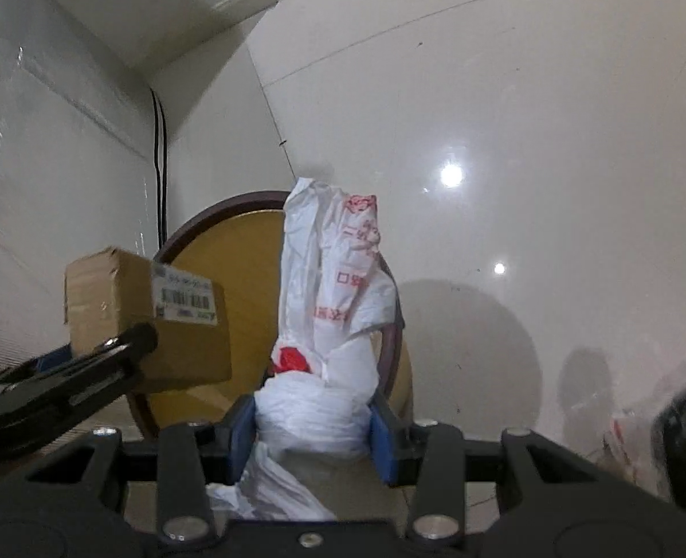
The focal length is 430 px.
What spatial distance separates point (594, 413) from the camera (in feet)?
1.477

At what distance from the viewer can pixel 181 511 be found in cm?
5.7

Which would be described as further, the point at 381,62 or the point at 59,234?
the point at 381,62

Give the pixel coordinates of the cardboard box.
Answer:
(189, 344)

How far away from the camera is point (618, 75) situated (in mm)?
579

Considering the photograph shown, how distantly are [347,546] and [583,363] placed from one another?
527mm

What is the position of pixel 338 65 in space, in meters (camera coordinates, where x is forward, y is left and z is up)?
(0.755, 0.004, 0.413)

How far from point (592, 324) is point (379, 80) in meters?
0.537

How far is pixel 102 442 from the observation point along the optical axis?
0.080 meters

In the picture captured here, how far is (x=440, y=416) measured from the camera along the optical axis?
511 millimetres

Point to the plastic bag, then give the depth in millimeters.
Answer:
[340,292], 140 millimeters

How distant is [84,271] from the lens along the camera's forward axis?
0.239 metres

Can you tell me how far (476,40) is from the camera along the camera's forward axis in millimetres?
684

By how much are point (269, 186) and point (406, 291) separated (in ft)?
0.977

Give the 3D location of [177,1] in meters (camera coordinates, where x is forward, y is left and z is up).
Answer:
(0.807, 0.380, 0.672)

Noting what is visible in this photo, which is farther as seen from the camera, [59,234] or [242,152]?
[242,152]

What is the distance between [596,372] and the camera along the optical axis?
1.528ft

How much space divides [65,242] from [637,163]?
82.6 centimetres
